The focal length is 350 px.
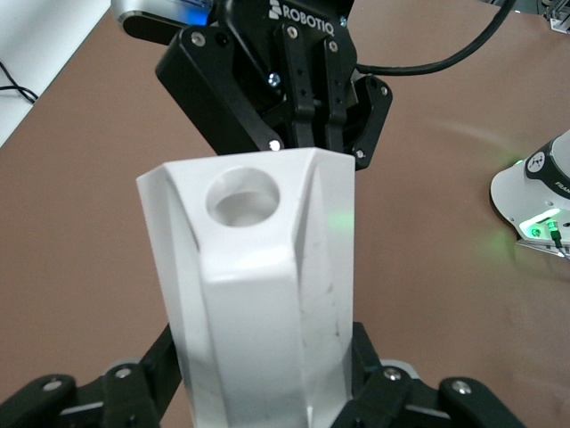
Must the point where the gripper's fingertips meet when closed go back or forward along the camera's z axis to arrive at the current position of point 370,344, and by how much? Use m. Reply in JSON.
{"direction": "back", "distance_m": 0.030}

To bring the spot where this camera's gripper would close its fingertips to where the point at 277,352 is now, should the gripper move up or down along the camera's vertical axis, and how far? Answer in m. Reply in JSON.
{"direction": "up", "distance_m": 0.022}

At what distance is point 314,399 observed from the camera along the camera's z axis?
120mm

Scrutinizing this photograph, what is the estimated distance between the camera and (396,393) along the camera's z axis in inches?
3.98

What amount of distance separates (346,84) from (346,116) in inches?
0.63

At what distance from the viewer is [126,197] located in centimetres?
60.5

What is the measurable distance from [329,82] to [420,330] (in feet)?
1.701

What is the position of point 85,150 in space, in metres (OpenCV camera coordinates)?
(-0.375, -0.125, 0.633)

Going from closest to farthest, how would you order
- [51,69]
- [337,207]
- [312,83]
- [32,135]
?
[337,207] < [312,83] < [32,135] < [51,69]

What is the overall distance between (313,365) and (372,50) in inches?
34.69

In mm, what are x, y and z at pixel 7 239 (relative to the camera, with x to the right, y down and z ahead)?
(-450, 35, 550)

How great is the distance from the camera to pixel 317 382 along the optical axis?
0.119m

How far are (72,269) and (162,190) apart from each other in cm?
53.8

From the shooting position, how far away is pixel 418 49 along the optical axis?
86.3 cm

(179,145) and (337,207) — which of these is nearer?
(337,207)

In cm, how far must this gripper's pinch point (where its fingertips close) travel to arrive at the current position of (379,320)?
44.8

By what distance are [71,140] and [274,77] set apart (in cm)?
63.2

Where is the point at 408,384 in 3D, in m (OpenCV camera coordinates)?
(0.038, 0.052, 0.107)

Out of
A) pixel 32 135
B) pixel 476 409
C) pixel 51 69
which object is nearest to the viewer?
pixel 476 409

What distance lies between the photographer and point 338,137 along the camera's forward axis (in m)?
0.164

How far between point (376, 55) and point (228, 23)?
2.594ft

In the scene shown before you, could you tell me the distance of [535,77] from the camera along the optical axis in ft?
2.893

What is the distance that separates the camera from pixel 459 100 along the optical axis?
80.9cm

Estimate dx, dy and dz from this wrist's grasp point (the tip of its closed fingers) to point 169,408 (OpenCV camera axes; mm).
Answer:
(-156, 206, 317)

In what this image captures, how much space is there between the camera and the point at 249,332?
98 millimetres

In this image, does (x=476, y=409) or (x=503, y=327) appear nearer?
(x=476, y=409)
